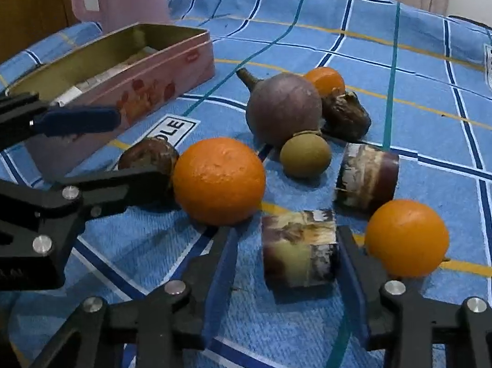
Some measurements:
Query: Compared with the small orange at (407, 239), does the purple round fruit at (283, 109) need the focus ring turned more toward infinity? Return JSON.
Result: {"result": "yes"}
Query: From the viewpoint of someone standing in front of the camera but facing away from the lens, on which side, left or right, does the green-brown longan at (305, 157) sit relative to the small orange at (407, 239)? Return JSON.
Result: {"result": "left"}
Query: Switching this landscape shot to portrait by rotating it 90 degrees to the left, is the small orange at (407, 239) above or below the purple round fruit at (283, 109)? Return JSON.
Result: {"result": "above"}
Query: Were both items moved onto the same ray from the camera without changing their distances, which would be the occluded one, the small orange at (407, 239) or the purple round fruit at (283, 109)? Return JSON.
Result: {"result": "the purple round fruit"}
